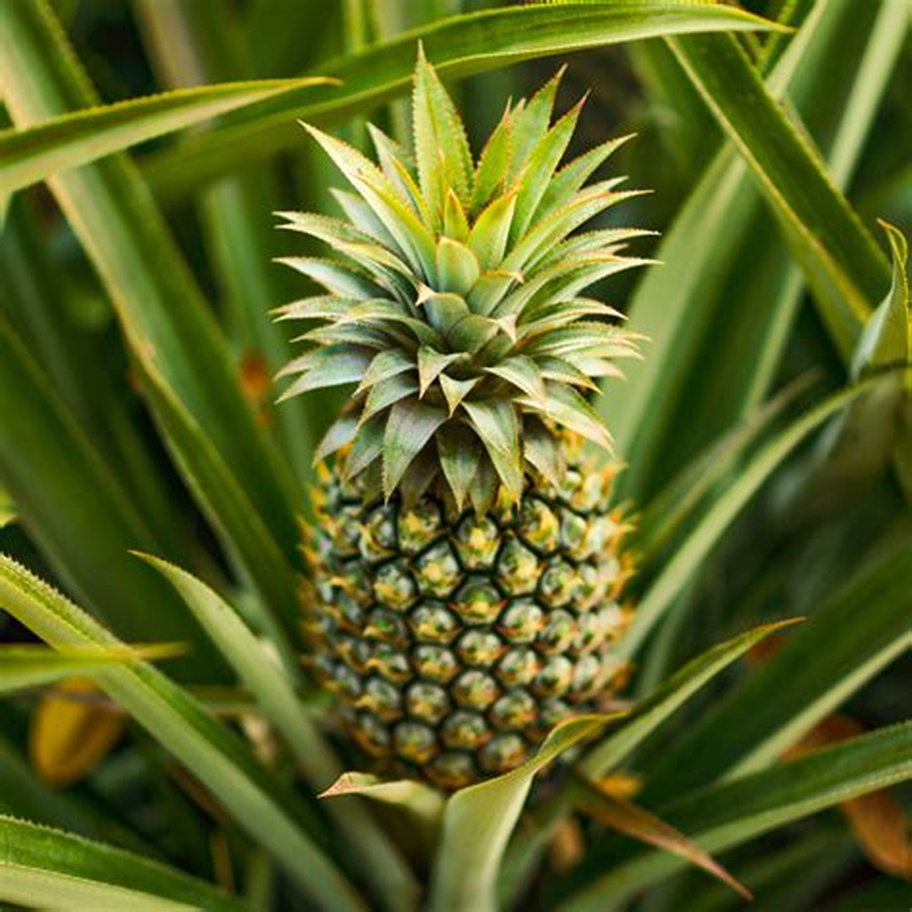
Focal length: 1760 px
Operator: I want the depth gap: how far behind the pineapple crown at (464, 303) is the spot at (235, 133)?
Robot: 0.105 meters
Operator: I want the depth gap: how far behind the spot at (403, 720) is the spot at (899, 189)?
Robot: 0.117 meters
Operator: How far away from the viewer does the long green leaf at (793, 185) sit?
Robot: 0.654 meters
Operator: Need depth of the pineapple from the camera.
Robot: 0.613 meters
Operator: So how far away from us is the spot at (560, 27) in this picture?
Robot: 0.608 meters
Operator: Give an estimate of the distance between the pineapple at (466, 437) and the spot at (560, 27).
Robot: 0.145 meters
